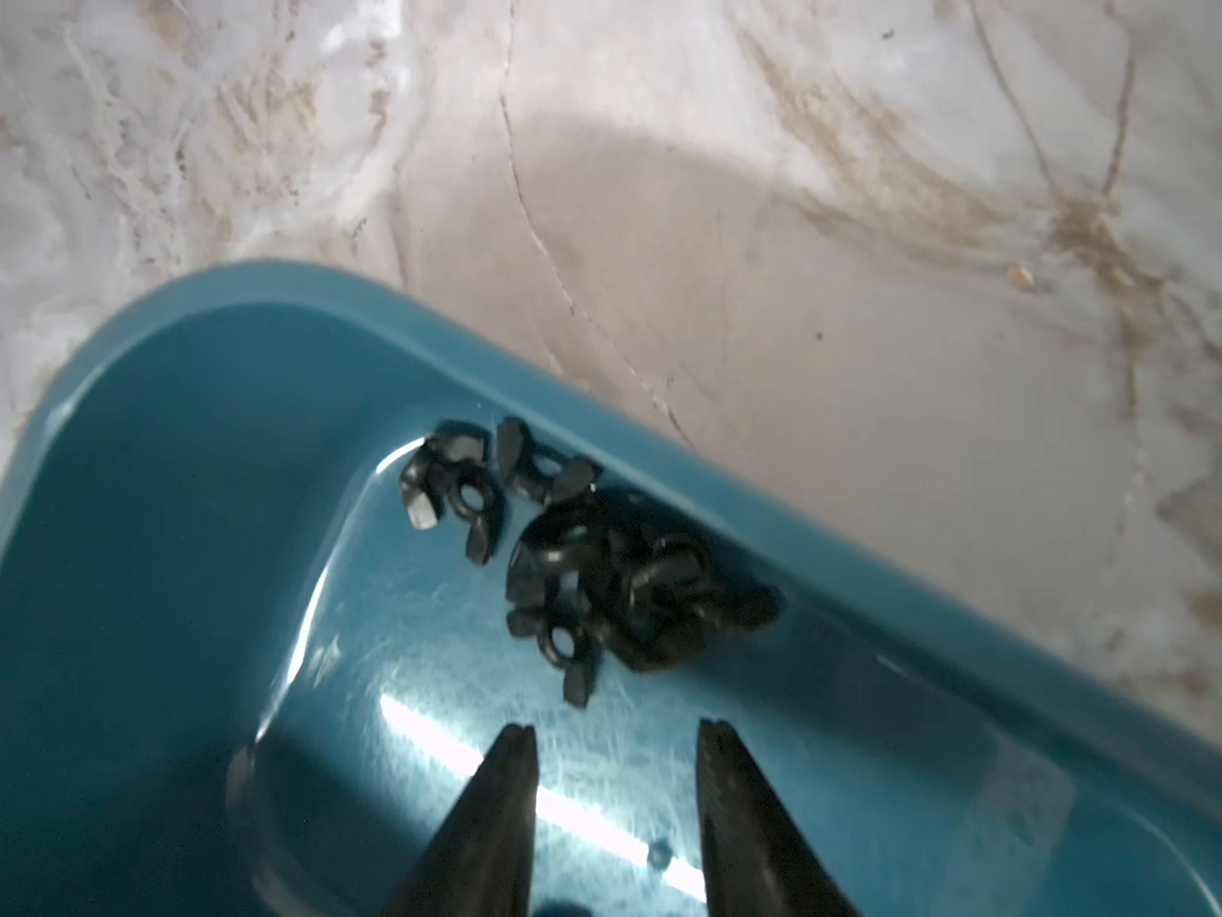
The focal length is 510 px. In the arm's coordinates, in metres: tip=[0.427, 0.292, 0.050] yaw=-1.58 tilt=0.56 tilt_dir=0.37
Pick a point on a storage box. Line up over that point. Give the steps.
Storage box: pixel (212, 294)
Going straight down, the gripper lands at: (646, 693)
Error right in the picture ≈ -0.057 m
Error up in the picture ≈ 0.071 m
Picture right, in the arm's axes = (cos(yaw), sin(yaw)) = (cos(-1.58), sin(-1.58)) = (-0.009, -1.000)
Picture up, in the arm's axes = (-sin(yaw), cos(yaw)) = (1.000, -0.009)
Move = error right · picture right + error up · picture up = -0.057 · (-0.009, -1.000) + 0.071 · (1.000, -0.009) = (0.072, 0.056) m
New position = tip + move = (0.427, 0.292) + (0.072, 0.056) = (0.499, 0.348) m
Distance to move = √(0.072² + 0.056²) = 0.091 m
Lined up before the move (within 0.02 m)? 0.091 ≥ 0.02, so no
